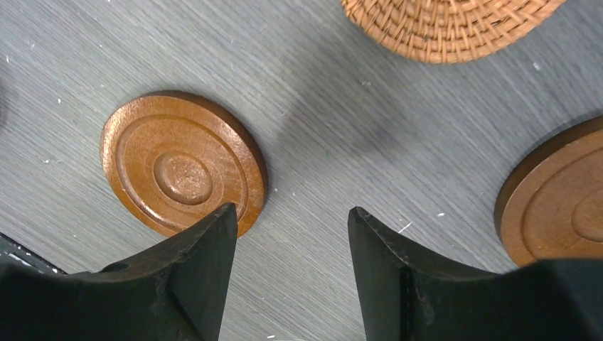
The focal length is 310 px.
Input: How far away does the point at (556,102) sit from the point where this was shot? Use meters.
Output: That's 0.145 m.
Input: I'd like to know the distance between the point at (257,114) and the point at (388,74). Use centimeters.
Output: I'd say 7.3 cm.
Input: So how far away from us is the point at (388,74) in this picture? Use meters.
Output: Its depth is about 0.153 m.
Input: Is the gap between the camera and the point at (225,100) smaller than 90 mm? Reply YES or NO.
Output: NO
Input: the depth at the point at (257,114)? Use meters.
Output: 0.175 m, roughly.
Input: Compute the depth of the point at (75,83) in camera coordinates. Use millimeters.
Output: 186 mm.
